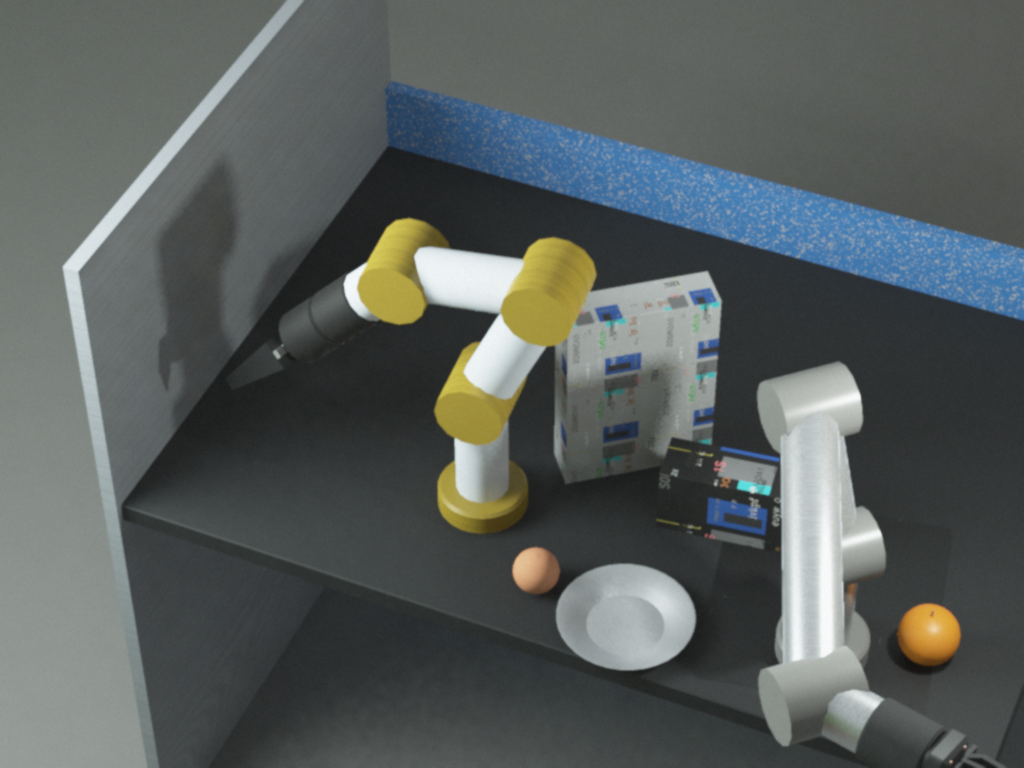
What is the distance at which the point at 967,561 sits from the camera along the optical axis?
10.527ft

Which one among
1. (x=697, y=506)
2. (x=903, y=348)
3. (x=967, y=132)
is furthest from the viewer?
(x=967, y=132)

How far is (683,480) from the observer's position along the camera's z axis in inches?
125.21

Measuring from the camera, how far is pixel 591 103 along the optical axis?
4.964 meters

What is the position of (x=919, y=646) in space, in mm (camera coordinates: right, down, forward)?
(481, 310, 3048)

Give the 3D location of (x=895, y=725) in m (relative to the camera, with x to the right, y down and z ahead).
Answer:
(0.395, 0.352, 2.662)

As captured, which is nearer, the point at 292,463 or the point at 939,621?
the point at 939,621

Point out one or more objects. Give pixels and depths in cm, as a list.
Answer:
- plate [625,617]: 314.1 cm

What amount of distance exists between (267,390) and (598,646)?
620 mm

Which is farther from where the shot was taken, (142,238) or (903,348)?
(903,348)

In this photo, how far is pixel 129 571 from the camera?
3.367 m

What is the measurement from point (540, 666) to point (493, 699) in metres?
0.096

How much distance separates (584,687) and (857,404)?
1.147 metres

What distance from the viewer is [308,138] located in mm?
3518

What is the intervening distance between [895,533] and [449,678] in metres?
0.948

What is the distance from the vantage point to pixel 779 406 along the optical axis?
114.11 inches

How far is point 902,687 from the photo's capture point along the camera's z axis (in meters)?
3.065

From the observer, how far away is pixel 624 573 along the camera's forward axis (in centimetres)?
317.6
